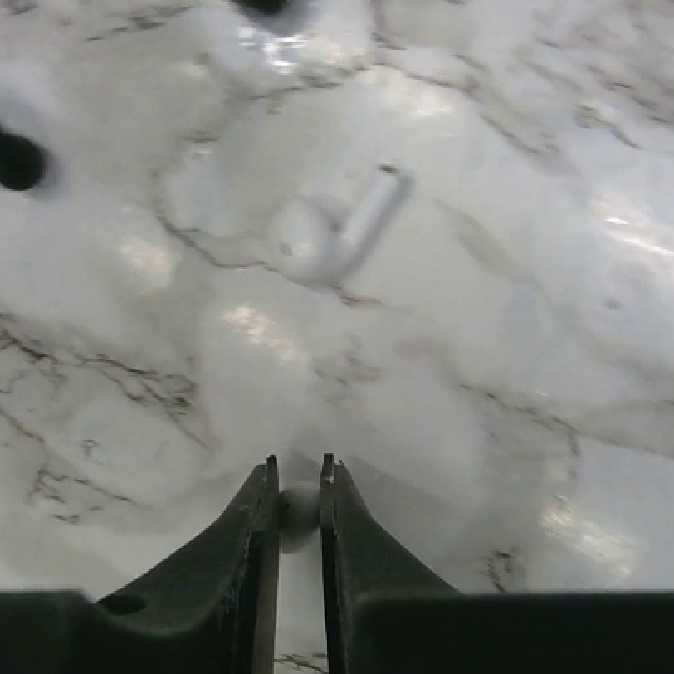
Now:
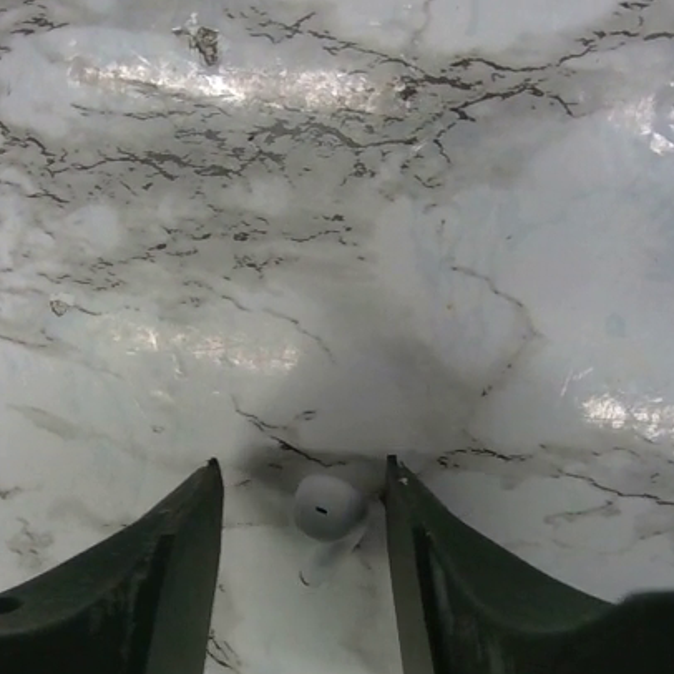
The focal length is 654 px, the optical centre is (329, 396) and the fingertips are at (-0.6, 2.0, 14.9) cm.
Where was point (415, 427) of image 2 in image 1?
out of view
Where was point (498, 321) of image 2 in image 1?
out of view
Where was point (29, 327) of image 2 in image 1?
[530, 122]
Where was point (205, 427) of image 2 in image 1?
out of view
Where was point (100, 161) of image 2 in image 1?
out of view
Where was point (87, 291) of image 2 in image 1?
[639, 115]
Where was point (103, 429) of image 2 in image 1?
[544, 277]
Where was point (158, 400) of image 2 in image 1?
[637, 273]
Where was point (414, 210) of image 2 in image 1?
out of view
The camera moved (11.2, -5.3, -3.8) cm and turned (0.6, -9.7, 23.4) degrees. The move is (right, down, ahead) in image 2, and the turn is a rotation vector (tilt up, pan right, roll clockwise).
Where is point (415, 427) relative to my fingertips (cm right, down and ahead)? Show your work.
In image 1: out of view, so can't triangulate
Depth: about 14.7 cm
Right of the camera = (x - centre x) * depth / focal length = (415 - 329) * 14.7 / 654 = 1.9 cm
Down from the camera = (y - centre y) * depth / focal length = (427 - 396) * 14.7 / 654 = 0.7 cm
Offset = (right, down, depth) - fingertips = (1.9, 0.7, 14.7) - (-0.6, 2.0, 14.9) = (2.5, -1.3, -0.2) cm
Between the fingers? maybe
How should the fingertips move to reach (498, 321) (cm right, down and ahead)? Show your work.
In image 1: out of view, so can't triangulate
Depth: about 13.5 cm
Right of the camera = (x - centre x) * depth / focal length = (498 - 329) * 13.5 / 654 = 3.5 cm
Down from the camera = (y - centre y) * depth / focal length = (321 - 396) * 13.5 / 654 = -1.5 cm
Offset = (right, down, depth) - fingertips = (3.5, -1.5, 13.5) - (-0.6, 2.0, 14.9) = (4.1, -3.5, -1.4) cm
Between the fingers? no
